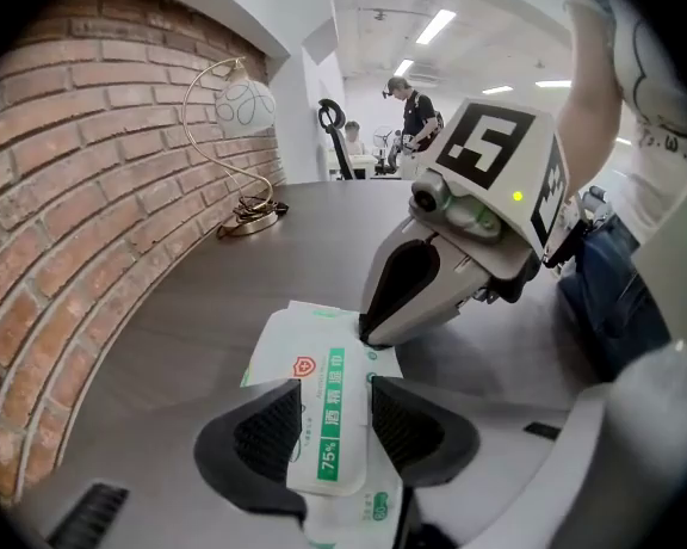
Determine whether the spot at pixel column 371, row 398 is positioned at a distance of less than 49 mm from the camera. No
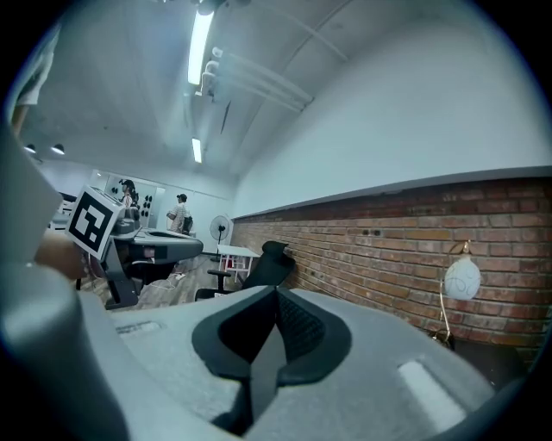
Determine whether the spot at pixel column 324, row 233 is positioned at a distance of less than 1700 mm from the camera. Yes
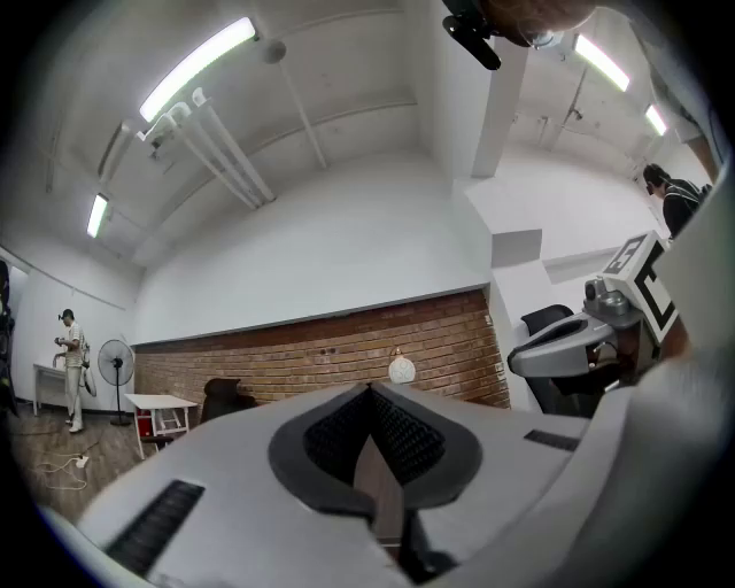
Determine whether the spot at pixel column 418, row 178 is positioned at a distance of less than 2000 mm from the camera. Yes
